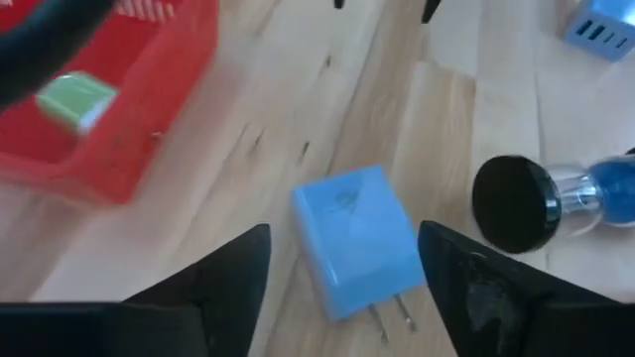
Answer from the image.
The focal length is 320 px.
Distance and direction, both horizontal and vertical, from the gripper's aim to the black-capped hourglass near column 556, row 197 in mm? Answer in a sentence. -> In the plane normal to the approach direction, the tool must move to align with the black-capped hourglass near column 556, row 197 by 88mm right and 4mm up.
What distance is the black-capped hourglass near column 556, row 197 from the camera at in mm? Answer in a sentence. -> The camera's distance to the black-capped hourglass near column 556, row 197 comes out to 132mm.
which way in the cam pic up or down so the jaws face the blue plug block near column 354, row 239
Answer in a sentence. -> Aiming the end effector at the blue plug block near column 354, row 239 requires, in the camera image, a move down.
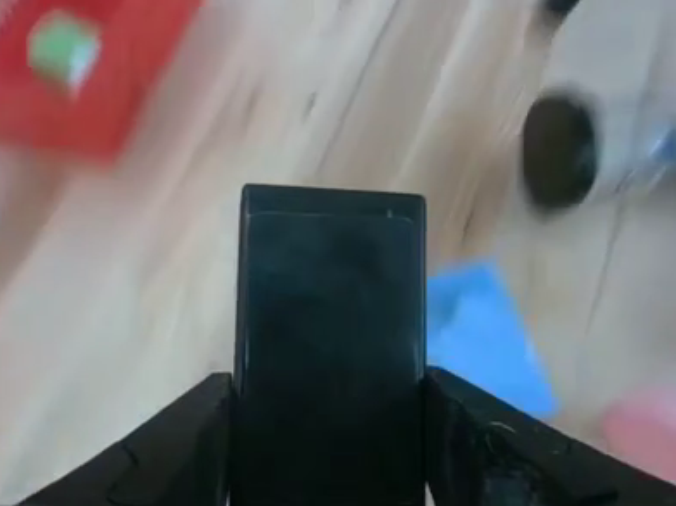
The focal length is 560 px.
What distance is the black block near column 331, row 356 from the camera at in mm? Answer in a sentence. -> The camera's distance to the black block near column 331, row 356 comes out to 100mm.
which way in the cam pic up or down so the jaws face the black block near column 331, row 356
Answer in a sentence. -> Aiming the end effector at the black block near column 331, row 356 requires, in the camera image, a move up.
